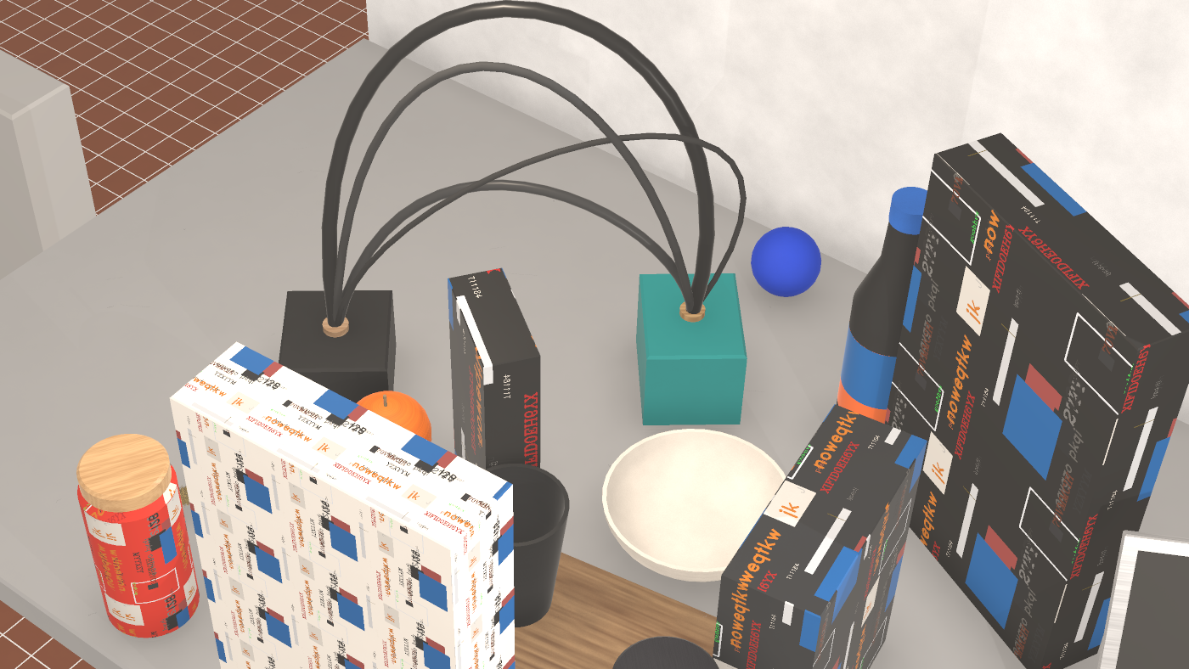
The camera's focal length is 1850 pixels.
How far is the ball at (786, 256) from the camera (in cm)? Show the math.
True span ~ 5.6 cm
Opposite edges: (786, 227), (786, 296)
Span in pixels = 296 - 227 = 69 px
Distance = focal length * true span / span in pixels = 1850 * 5.6 / 69 = 150.1 cm
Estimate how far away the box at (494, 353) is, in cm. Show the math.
True span ~ 13.0 cm
Opposite edges: (491, 270), (500, 464)
Span in pixels = sqrt((500 - 491)**2 + (464 - 270)**2) = 194 px
Distance = focal length * true span / span in pixels = 1850 * 13.0 / 194 = 124.0 cm
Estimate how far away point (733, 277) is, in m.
1.419
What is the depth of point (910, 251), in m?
1.251
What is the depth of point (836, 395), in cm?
143.1
